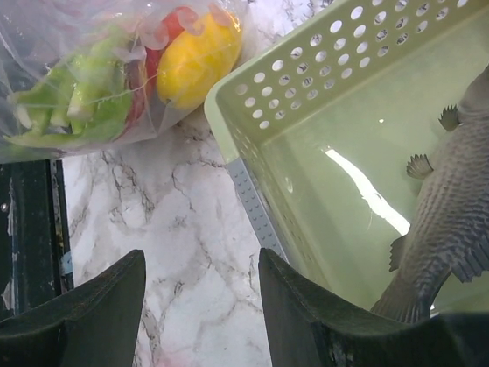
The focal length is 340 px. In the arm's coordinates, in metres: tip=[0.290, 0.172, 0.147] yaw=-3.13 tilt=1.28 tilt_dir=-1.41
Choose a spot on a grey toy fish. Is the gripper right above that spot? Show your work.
Grey toy fish: at (449, 238)
Spot straight below the gripper: (283, 295)
Offset right in the picture ≈ 0.105 m
Offset up in the picture ≈ 0.015 m
Picture right, in the arm's axes = (cos(yaw), sin(yaw)) = (cos(-3.13), sin(-3.13)) = (-1.000, -0.012)
Picture up, in the arm's axes = (-sin(yaw), cos(yaw)) = (0.012, -1.000)
Move = offset right · picture right + offset up · picture up = 0.105 · (-1.000, -0.012) + 0.015 · (0.012, -1.000) = (-0.105, -0.016) m
New position = tip + move = (0.290, 0.172) + (-0.105, -0.016) = (0.185, 0.156) m
Distance to move = √((-0.105)² + (-0.016)²) = 0.106 m
Lined up (within 0.02 m)? 0.106 ≥ 0.02, so no
